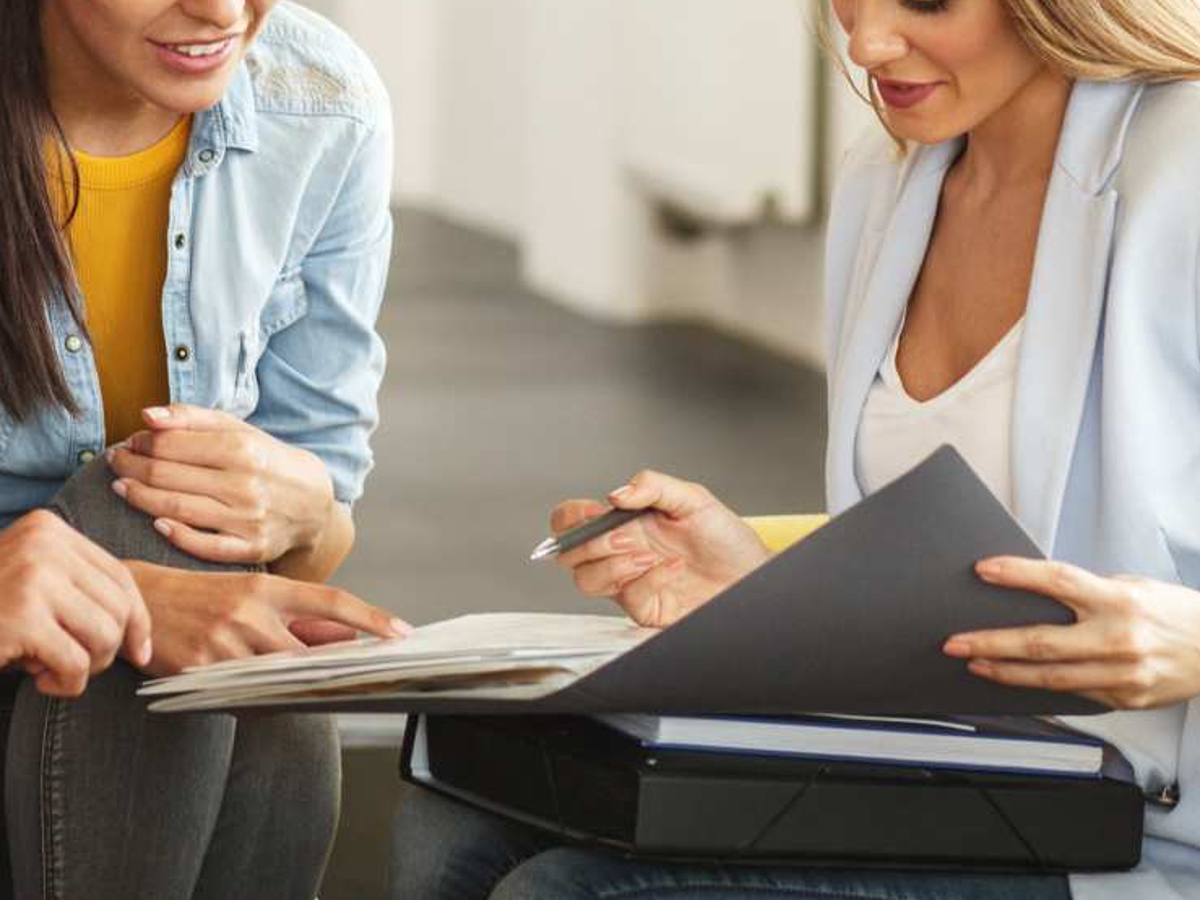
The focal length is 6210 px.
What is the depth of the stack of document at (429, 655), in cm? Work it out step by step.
Edge pixels: (153, 681), (635, 645)
Actual size ≈ 23.3 cm
Size in the image = √((635 - 153)² + (681 - 645)²) = 483 px
Depth = focal length · actual size / size in the image = 6210 · 23.3 / 483 = 299.6 cm
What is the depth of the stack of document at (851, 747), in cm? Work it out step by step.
Edge pixels: (598, 718), (1105, 757)
Actual size ≈ 24.9 cm
Size in the image = √((1105 - 598)² + (757 - 718)²) = 508 px
Depth = focal length · actual size / size in the image = 6210 · 24.9 / 508 = 304.4 cm
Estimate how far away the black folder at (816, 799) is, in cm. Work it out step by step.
Edge pixels: (403, 762), (1142, 845)
Actual size ≈ 36.5 cm
Size in the image = √((1142 - 403)² + (845 - 762)²) = 744 px
Depth = focal length · actual size / size in the image = 6210 · 36.5 / 744 = 304.7 cm
